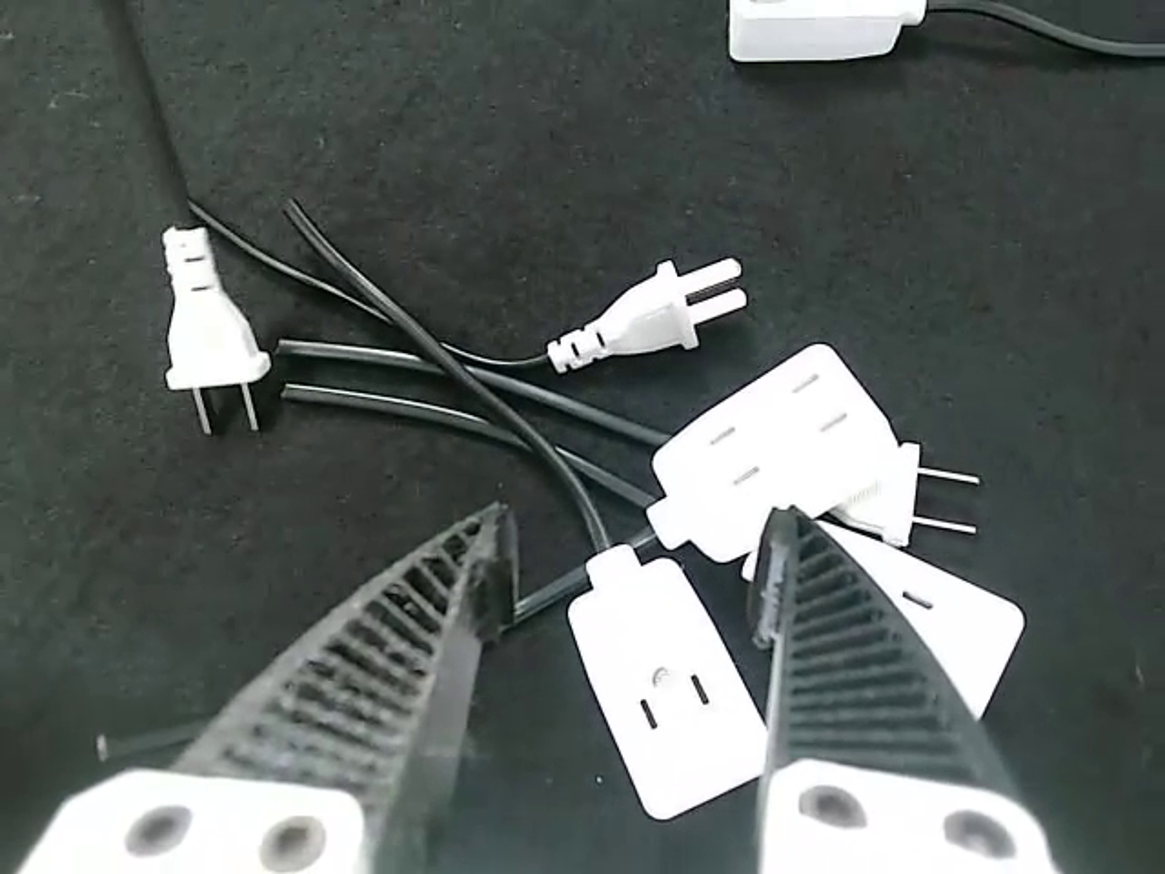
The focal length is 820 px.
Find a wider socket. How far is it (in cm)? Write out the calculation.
Position in the image: (774, 447)
Opposite edges: (656, 531), (869, 397)
Size in the image = sqrt((869 - 656)**2 + (531 - 397)**2) = 252 px
Real size ~ 5.5 cm
Distance = focal length * real size / size in the image = 820 * 5.5 / 252 = 17.9 cm
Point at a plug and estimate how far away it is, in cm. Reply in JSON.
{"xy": [905, 494], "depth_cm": 19.3}
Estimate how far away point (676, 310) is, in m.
0.207
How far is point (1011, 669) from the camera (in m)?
0.190
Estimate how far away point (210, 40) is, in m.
0.265
